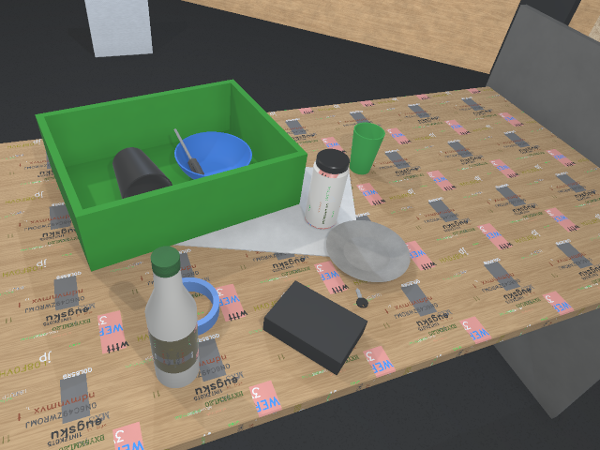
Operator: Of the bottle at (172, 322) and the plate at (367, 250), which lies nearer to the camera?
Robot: The bottle.
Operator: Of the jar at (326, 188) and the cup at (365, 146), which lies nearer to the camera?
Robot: The jar.
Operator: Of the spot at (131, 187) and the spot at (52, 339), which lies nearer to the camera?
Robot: The spot at (52, 339).
